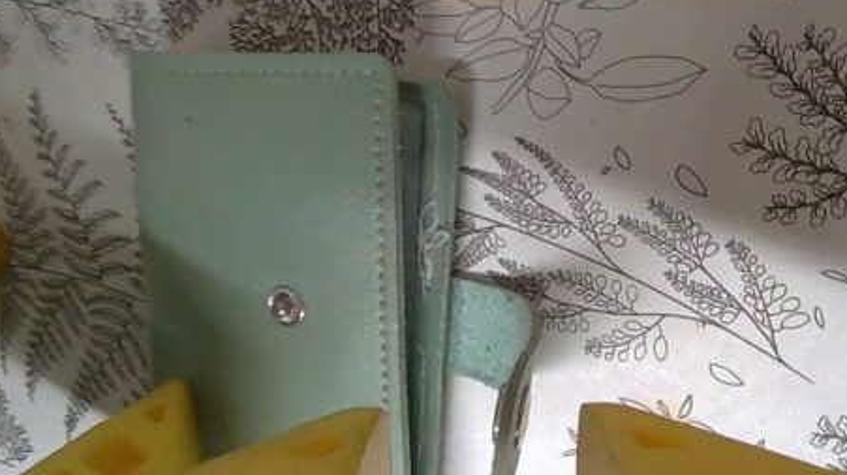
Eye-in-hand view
What lateral offset do the fingertips have to make up to be aligned with the card holder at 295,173? [metres] Format: JSON Positive means right. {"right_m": -0.036}
What lateral offset do the fingertips have to make up to be aligned with the metal snap stud at 288,308? [metres] Format: JSON Use signs: + is right. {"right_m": -0.040}
Along the gripper's forward direction, how far do the fingertips have left to the card holder? [metres] Format: JSON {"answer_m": 0.061}
